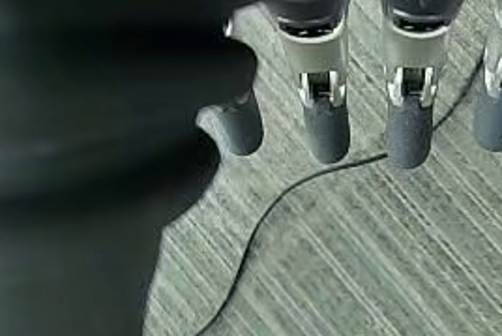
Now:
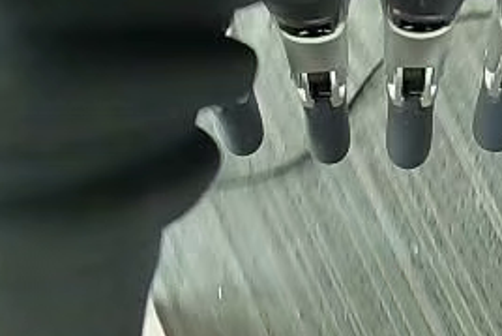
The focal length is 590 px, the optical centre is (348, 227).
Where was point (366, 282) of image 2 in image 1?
out of view
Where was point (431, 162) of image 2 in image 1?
[330, 301]
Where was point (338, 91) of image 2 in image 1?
on the gripper
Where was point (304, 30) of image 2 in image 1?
on the gripper
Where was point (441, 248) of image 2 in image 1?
out of view
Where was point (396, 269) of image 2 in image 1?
out of view
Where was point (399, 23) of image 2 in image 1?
on the gripper
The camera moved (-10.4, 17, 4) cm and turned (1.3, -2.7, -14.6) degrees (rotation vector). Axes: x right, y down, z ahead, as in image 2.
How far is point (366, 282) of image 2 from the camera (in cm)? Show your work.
Same point in image 1: out of view, so can't triangulate
Estimated depth ~ 68.3 cm
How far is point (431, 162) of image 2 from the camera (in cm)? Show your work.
Same point in image 1: (330, 301)
Lens distortion: small
With the camera's turn undone = (330, 301) rotated by (-1.3, 2.7, 14.6) degrees = (338, 311)
Shift in y = 311 - 162 = 149 px
Pixels from centre = 311 - 227 = 84 px
Depth = (focal length * move down - pixels from centre * move ahead) / shift = (590 * 17 - 84 * 4) / 149 = (10030 - 336) / 149 = 9694 / 149 = 65.1 cm
